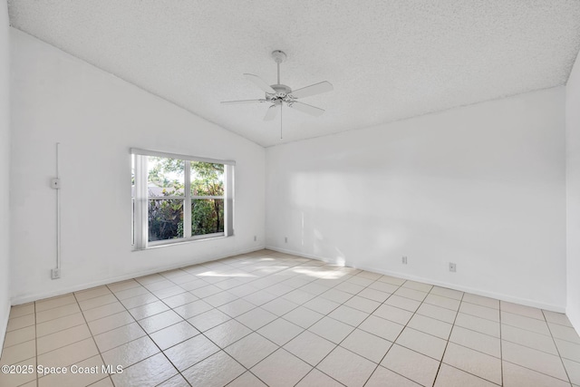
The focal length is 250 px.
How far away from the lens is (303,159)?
5262mm

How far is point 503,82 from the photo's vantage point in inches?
112

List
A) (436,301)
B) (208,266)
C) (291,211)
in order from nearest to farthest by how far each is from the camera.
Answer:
(436,301)
(208,266)
(291,211)

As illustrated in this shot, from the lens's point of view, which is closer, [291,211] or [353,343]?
[353,343]

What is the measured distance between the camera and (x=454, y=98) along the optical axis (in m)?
3.22

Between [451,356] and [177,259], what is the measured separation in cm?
406

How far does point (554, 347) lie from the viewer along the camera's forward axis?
2.19 m

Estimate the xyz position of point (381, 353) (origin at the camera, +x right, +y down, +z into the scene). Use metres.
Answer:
(0.77, 1.34, 2.11)

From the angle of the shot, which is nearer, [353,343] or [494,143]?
[353,343]

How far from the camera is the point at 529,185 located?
2.96m

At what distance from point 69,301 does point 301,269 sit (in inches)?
125

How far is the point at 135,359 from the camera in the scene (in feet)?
6.58

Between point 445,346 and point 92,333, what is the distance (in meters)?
3.24

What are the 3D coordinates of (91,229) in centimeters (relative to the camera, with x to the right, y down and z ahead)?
(-276, 50, 348)

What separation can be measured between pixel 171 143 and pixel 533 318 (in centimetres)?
538

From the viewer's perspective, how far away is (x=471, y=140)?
3.32 m

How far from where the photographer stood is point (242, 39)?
2.62 m

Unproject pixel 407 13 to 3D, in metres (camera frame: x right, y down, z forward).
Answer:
(0.97, -1.48, 2.06)

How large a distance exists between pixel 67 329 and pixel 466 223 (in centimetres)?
470

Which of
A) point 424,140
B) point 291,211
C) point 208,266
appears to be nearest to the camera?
point 424,140

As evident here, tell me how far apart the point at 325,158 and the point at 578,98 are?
3.24 metres

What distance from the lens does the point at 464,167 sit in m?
3.37

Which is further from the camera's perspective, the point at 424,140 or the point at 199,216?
the point at 199,216
